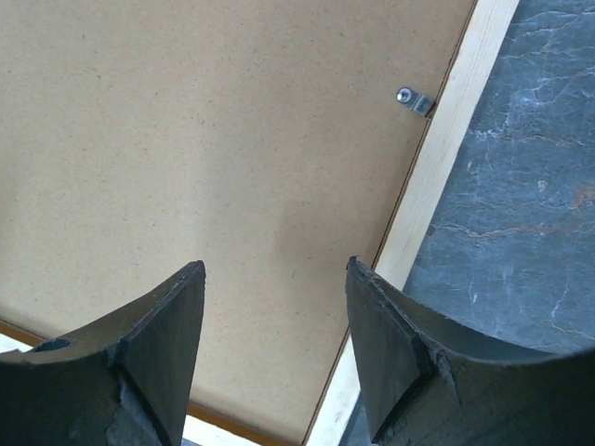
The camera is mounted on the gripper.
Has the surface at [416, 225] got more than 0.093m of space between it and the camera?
yes
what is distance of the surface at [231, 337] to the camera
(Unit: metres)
0.210m
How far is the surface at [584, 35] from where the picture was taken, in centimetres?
17.7cm
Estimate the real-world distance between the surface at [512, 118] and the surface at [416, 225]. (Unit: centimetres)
6.4cm
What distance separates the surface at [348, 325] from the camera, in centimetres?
20.2cm
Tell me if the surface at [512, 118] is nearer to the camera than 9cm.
no
